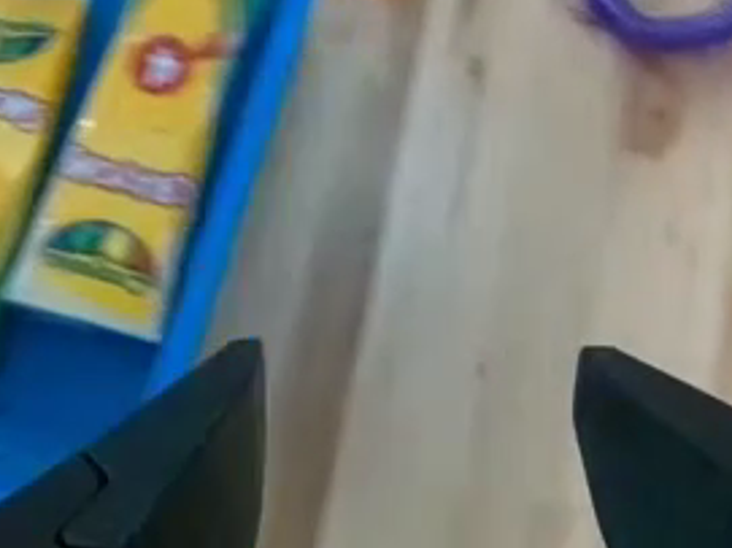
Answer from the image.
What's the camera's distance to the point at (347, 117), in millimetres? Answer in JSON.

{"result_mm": 229}

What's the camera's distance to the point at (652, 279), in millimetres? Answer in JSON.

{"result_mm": 226}

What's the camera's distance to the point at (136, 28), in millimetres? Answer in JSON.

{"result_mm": 204}

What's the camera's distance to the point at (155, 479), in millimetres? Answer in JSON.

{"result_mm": 71}

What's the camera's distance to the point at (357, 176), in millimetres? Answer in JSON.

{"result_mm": 226}

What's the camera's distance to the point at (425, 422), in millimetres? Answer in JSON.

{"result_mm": 214}

